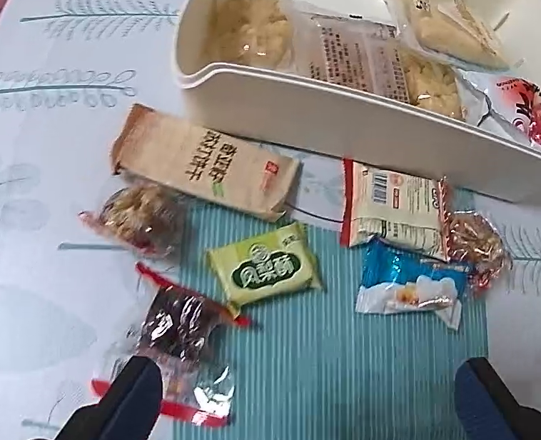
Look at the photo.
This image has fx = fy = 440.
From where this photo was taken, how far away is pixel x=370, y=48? 306 mm
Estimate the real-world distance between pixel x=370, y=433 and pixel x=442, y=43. 309 mm
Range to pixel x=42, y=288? 263 mm
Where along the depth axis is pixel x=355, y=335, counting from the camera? 284 mm
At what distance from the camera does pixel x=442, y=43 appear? 328 mm
